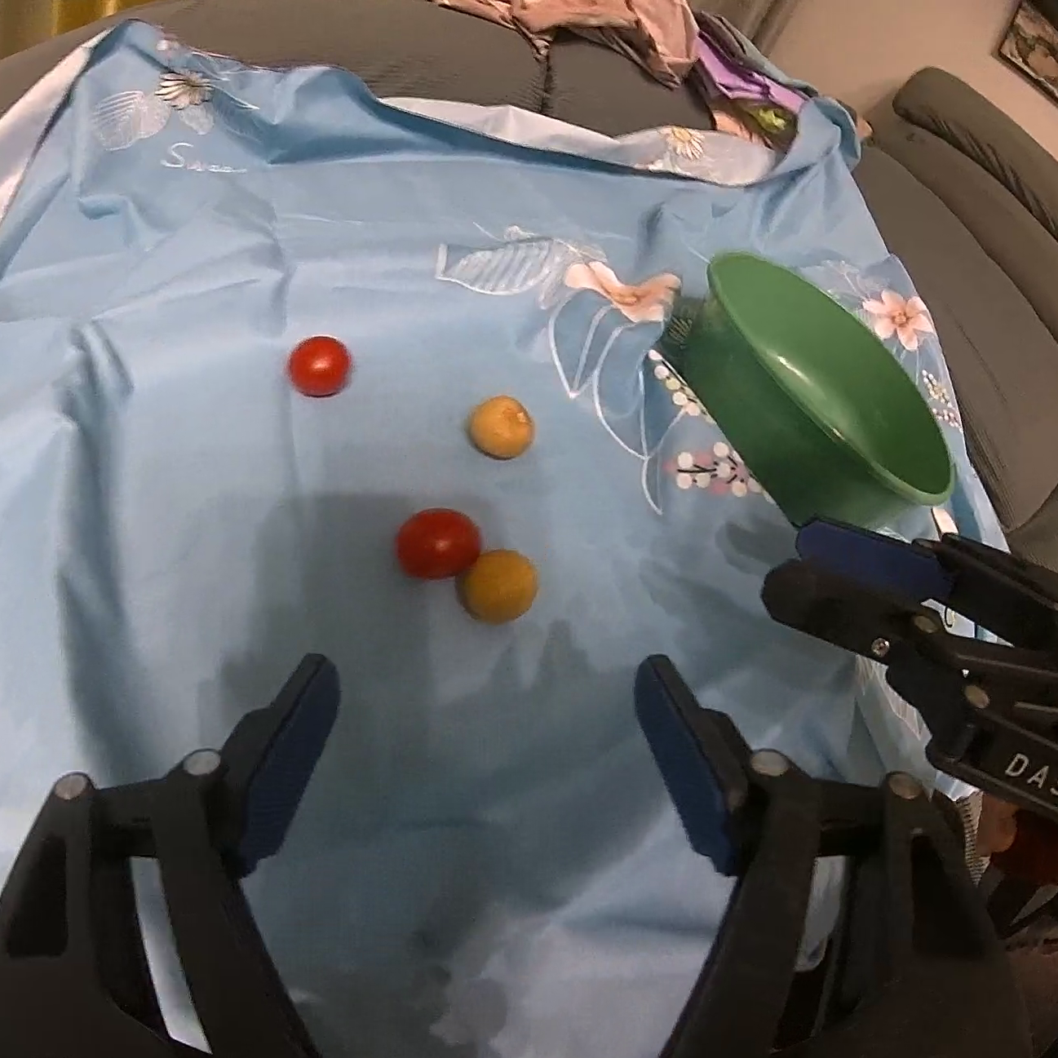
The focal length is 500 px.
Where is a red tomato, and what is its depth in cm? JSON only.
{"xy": [440, 542], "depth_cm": 16.6}
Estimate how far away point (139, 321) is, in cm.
17.8
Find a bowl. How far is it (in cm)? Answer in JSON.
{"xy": [821, 418], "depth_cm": 18.2}
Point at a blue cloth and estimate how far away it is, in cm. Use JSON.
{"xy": [105, 528], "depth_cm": 14.7}
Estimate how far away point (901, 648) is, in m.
0.089
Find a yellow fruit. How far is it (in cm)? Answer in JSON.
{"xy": [499, 586], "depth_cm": 16.5}
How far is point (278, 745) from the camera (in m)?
0.077
